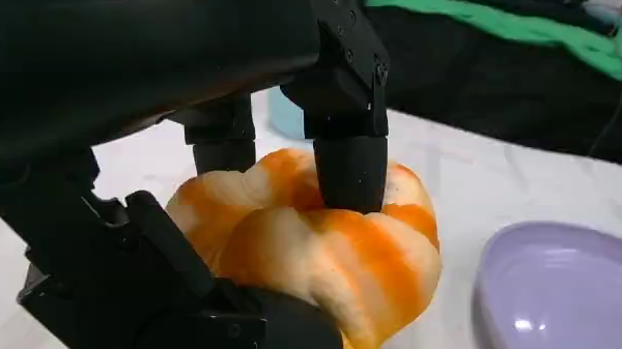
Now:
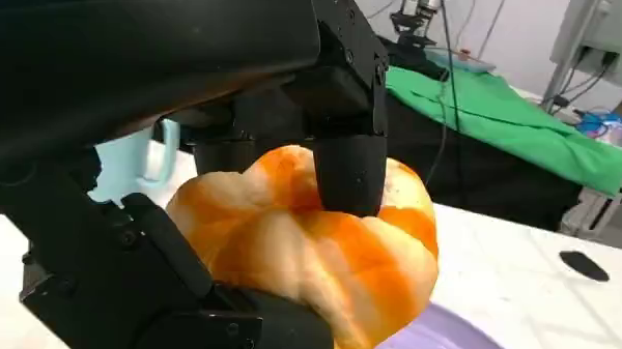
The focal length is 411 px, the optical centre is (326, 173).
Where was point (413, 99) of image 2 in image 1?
[589, 55]
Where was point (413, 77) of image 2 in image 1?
[579, 32]
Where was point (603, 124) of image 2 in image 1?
out of view
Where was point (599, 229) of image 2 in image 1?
out of view
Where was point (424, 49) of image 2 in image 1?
[583, 4]
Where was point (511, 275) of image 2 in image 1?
out of view
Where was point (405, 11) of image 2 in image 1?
out of view
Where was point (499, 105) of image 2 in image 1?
out of view
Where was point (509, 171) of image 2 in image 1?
out of view
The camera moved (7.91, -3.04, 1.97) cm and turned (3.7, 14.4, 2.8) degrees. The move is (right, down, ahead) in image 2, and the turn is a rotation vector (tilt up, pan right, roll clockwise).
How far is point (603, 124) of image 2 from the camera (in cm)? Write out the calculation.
Match in image 1: out of view, so can't triangulate
Depth: about 99.0 cm
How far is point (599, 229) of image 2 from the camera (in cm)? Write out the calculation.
Match in image 1: out of view, so can't triangulate
Depth: about 75.3 cm
